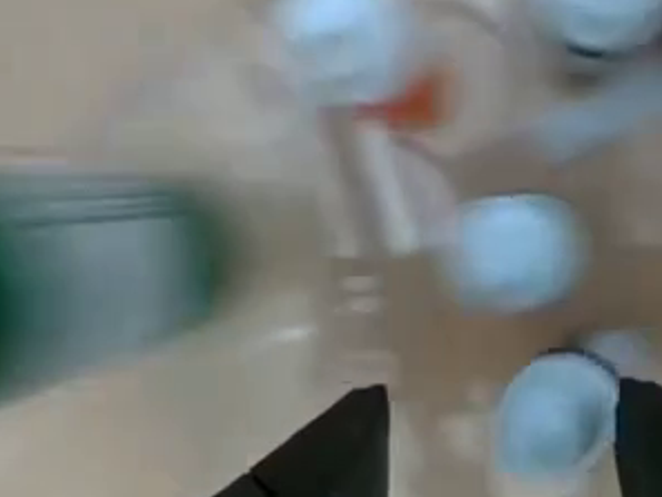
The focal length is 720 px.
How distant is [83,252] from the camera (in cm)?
11.3

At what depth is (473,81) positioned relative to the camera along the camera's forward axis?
0.468ft

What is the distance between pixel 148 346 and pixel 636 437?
89mm

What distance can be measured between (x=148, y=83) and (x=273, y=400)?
73mm

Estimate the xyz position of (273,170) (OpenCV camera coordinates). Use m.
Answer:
(-0.012, -0.016, 0.156)

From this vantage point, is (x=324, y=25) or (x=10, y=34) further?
(x=10, y=34)

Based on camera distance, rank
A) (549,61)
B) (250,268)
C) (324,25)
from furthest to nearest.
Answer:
1. (250,268)
2. (549,61)
3. (324,25)

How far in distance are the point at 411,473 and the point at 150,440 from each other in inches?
2.35

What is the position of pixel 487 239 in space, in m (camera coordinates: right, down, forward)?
(0.023, -0.001, 0.106)

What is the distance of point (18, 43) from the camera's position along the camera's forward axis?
16.9 centimetres

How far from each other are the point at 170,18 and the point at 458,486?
0.381 ft

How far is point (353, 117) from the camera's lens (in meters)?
0.150

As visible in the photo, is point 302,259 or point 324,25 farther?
point 302,259

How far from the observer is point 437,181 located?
0.479ft

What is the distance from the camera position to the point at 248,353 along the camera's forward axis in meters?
0.160

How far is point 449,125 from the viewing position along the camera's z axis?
145mm

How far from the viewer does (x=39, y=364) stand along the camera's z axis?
106mm
